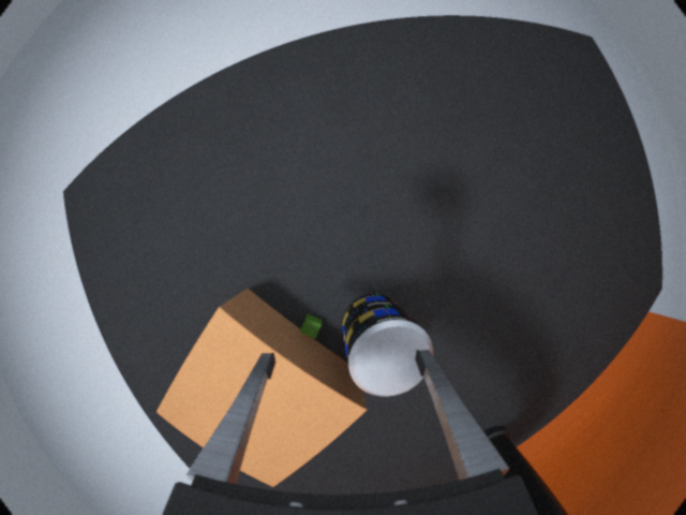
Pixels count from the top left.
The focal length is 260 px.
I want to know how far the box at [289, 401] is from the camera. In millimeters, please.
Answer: 220
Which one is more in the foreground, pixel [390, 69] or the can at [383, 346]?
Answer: can at [383, 346]
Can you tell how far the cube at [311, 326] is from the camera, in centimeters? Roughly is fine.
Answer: 29
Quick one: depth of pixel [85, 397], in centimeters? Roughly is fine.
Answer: 98
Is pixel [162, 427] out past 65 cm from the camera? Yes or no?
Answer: No.
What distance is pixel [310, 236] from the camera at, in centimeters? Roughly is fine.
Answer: 30
